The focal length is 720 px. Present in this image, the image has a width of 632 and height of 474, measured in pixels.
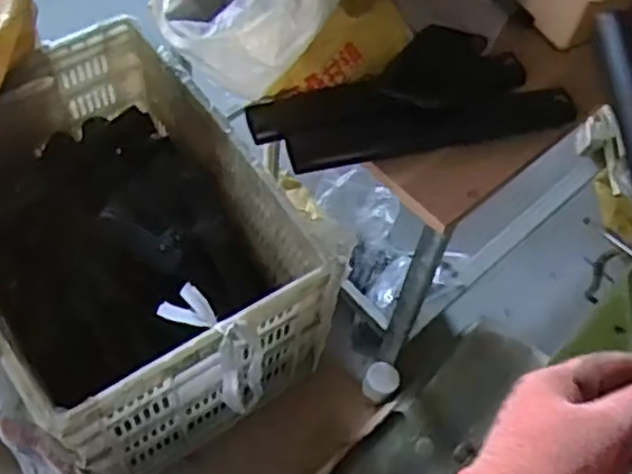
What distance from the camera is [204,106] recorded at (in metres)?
1.265

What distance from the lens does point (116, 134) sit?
4.925 ft

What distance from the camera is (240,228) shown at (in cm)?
135.7

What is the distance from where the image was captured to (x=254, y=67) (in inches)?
27.94

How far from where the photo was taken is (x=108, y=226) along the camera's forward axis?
1.292 m

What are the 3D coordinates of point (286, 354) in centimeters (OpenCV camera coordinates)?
(-5.3, 21.1, 129.8)

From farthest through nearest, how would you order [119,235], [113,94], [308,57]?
[113,94] → [119,235] → [308,57]

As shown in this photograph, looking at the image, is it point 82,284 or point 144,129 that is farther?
point 144,129

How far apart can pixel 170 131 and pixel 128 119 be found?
0.088 m

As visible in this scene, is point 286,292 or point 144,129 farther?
point 144,129

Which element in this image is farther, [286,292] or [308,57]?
[286,292]

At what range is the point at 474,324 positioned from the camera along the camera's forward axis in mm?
1495

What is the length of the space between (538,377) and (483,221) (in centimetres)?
110.2

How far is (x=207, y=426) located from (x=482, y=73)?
804 millimetres

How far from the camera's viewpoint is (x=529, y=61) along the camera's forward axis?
2.786 feet

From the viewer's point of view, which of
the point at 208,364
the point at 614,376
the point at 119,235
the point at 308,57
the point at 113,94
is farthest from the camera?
the point at 113,94

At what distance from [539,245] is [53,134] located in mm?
1018

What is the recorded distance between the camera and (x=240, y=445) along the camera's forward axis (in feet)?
4.403

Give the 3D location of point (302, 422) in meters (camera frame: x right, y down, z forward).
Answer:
(-0.025, 0.350, 1.358)

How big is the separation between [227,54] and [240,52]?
1.3 cm

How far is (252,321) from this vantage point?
106.5 centimetres

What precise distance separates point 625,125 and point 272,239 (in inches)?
33.31

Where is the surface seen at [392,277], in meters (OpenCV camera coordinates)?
(0.148, 0.079, 1.398)
